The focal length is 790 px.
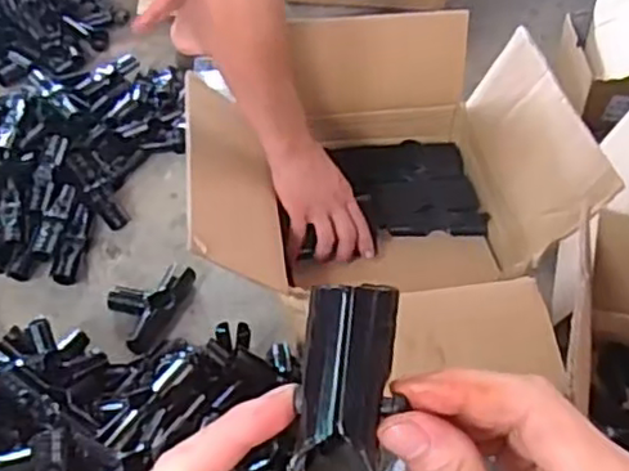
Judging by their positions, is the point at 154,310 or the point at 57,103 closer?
the point at 154,310

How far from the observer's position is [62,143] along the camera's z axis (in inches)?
46.93

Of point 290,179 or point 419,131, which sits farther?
point 419,131

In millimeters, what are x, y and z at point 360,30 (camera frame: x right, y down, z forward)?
(63, -277, 1064)

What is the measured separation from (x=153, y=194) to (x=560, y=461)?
1.009 meters

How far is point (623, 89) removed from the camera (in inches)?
49.62

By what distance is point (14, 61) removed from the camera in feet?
4.635

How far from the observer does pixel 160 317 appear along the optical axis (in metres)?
1.000

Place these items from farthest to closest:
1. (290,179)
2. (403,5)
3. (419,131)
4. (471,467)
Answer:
(403,5), (419,131), (290,179), (471,467)

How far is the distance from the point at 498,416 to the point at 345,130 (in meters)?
0.898

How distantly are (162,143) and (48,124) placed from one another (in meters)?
0.174

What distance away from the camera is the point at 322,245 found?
100.7 cm

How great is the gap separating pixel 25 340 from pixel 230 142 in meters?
0.332

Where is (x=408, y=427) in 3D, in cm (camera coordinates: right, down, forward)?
(3.1, 6.4, 26.2)

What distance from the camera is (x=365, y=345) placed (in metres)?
0.263

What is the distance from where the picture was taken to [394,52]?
42.94 inches

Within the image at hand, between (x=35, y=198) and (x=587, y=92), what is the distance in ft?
2.946

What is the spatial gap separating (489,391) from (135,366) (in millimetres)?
717

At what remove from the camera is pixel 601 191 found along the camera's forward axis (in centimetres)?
87.0

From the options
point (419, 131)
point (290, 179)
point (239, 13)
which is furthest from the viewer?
point (419, 131)

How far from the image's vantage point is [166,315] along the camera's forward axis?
3.294 feet

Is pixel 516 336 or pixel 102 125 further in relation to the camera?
pixel 102 125

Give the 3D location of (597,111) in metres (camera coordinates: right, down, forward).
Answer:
(0.469, -0.205, 1.301)
